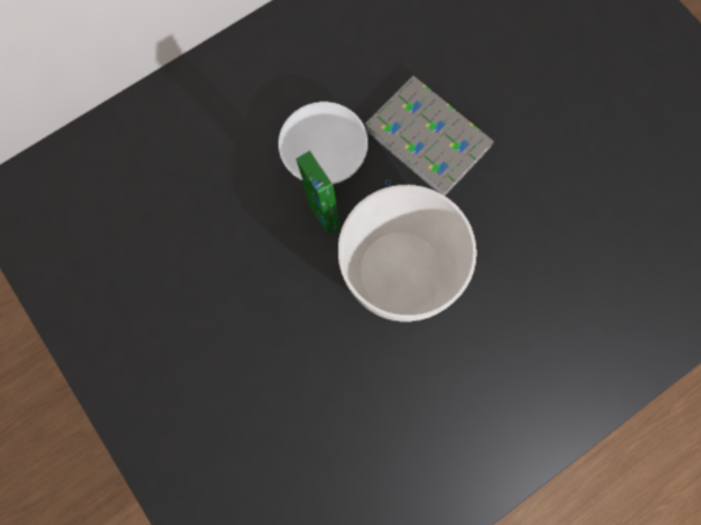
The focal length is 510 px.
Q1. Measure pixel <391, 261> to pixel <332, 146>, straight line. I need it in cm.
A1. 23 centimeters.

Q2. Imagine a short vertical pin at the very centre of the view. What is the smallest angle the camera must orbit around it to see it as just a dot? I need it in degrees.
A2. 14 degrees.

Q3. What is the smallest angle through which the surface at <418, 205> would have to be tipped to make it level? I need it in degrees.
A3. 82 degrees.

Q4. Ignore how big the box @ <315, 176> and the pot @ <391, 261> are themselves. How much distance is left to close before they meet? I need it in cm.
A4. 3 centimeters.

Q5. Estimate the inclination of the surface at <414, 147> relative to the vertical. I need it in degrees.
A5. 90 degrees.

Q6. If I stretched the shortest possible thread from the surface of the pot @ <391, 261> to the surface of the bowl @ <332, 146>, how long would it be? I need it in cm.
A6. 8 centimeters.

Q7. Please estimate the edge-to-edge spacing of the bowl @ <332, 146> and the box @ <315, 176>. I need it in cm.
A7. 1 centimeter.

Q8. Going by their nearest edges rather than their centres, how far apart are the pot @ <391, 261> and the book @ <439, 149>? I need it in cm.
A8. 7 centimeters.

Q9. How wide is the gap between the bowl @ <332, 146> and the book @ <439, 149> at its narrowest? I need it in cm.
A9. 2 centimeters.

